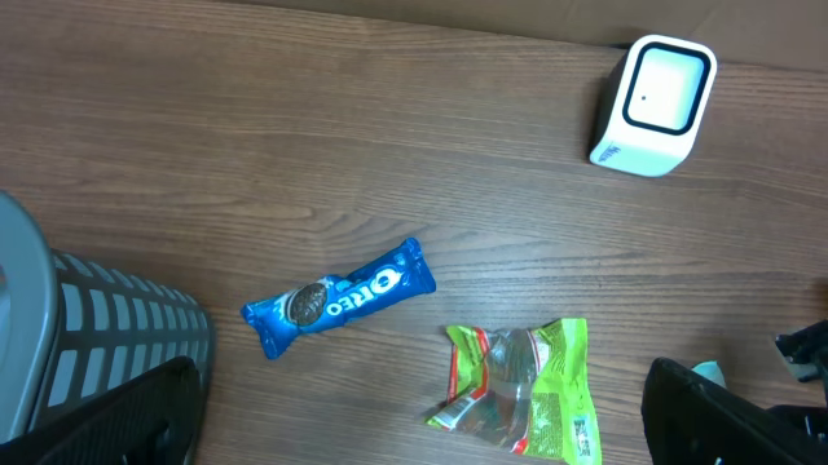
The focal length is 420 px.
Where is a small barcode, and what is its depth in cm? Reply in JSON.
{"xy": [449, 415], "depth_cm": 39.6}
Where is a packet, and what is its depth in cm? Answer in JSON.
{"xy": [519, 389], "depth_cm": 38.8}
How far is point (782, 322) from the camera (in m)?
0.45
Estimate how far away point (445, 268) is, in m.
0.46
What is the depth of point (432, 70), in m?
0.51
